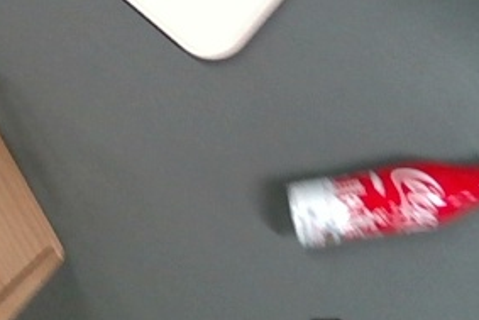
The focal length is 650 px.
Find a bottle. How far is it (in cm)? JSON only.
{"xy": [408, 198], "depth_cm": 52.2}
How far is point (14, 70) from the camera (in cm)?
59.1
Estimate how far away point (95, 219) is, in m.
0.594
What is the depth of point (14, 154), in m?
0.598
